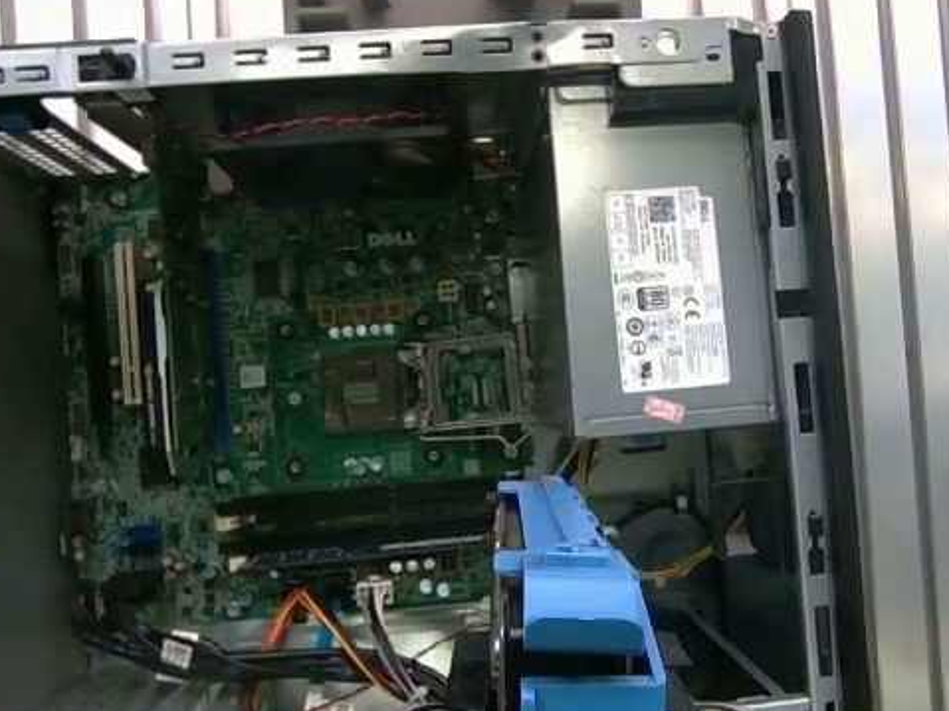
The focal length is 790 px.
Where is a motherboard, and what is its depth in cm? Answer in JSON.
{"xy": [298, 381], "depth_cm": 43.0}
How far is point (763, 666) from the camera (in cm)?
35.7
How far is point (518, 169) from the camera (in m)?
0.405
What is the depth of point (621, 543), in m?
0.446
